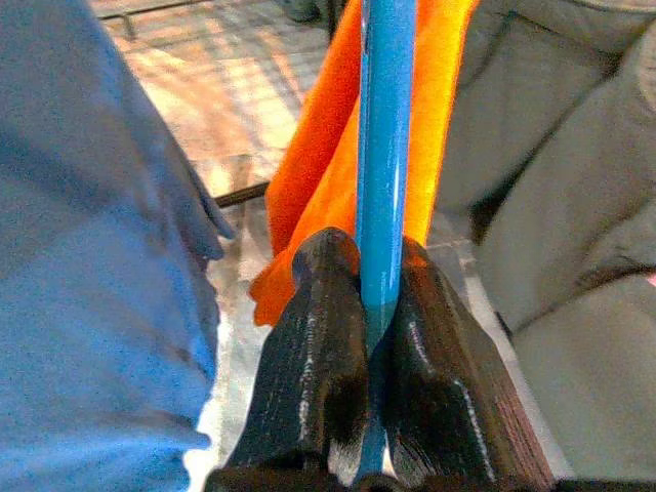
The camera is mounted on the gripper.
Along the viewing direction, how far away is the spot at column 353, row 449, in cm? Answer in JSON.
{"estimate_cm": 6}
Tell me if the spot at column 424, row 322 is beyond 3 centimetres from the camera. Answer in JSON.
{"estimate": true}
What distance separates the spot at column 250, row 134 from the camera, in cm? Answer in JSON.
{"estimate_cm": 100}
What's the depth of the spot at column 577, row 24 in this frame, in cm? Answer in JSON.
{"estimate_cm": 50}
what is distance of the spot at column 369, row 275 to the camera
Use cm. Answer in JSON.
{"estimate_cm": 7}
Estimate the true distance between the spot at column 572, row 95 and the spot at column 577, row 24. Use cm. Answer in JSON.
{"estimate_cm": 9}
